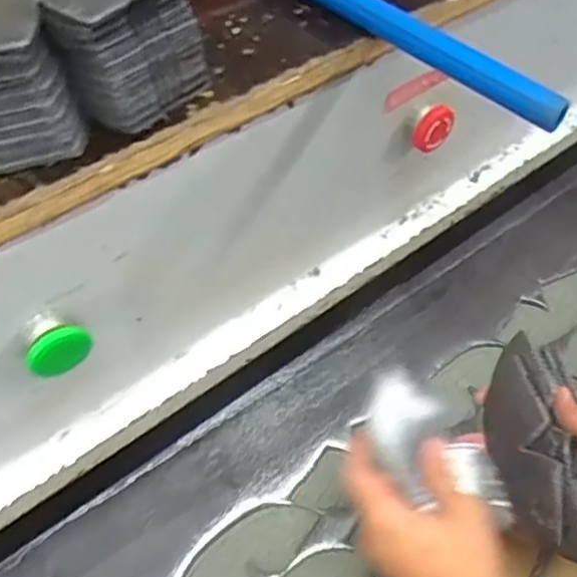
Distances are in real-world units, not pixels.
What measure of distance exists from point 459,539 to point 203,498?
0.874 ft

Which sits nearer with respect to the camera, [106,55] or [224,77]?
[106,55]

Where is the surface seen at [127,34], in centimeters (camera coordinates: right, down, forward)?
(-8.0, -12.8, 34.3)

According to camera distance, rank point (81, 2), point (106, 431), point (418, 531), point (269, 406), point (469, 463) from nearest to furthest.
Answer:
point (81, 2)
point (418, 531)
point (469, 463)
point (106, 431)
point (269, 406)

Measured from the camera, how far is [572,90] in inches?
28.37

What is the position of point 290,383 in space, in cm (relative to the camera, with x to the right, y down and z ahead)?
(0.3, 9.6, 62.7)

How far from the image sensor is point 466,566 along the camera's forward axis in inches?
14.13

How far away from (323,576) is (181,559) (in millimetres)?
121

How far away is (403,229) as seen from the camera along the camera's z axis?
0.606 meters

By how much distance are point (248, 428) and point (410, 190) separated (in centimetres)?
27.9

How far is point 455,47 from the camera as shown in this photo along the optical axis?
1.238ft

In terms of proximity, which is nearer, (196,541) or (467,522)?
(467,522)

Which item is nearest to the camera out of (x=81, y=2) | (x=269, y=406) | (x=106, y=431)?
(x=81, y=2)

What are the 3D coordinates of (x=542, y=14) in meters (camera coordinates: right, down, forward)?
(0.232, -0.248, 0.573)

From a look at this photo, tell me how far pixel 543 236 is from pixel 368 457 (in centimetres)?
39.9

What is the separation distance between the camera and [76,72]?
0.352 meters

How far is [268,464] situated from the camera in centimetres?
57.5

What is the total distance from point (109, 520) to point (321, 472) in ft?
0.616

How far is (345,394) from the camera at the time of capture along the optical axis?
61.7 centimetres

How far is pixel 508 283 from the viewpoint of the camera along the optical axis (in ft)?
2.261

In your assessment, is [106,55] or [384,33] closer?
[106,55]

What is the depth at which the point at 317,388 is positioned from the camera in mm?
623

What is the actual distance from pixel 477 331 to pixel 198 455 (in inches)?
12.17
